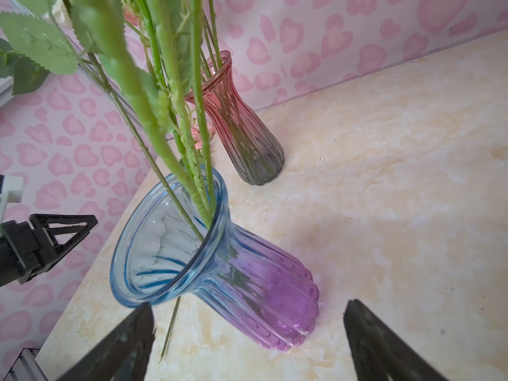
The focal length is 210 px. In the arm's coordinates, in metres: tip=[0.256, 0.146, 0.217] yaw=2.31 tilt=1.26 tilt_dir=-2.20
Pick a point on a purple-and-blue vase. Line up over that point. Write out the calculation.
Purple-and-blue vase: at (242, 280)
Going straight down, the gripper lands at: (346, 359)
Error right in the picture: about -0.039 m
Error up in the picture: about 0.039 m
Picture right, in the arm's axes = (cos(yaw), sin(yaw)) = (cos(2.31), sin(2.31)) = (-0.674, 0.739)
Picture up, in the arm's axes = (-sin(yaw), cos(yaw)) = (-0.739, -0.674)
Move = error right * picture right + error up * picture up = -0.039 * (-0.674, 0.739) + 0.039 * (-0.739, -0.674) = (-0.003, -0.055) m
Goal = tip + move = (0.256, 0.146) + (-0.003, -0.055) = (0.253, 0.091) m
Length of the move = sqrt((-0.003)^2 + (-0.055)^2) = 0.055 m
Lined up already (within 0.02 m)? 0.055 >= 0.02, so no
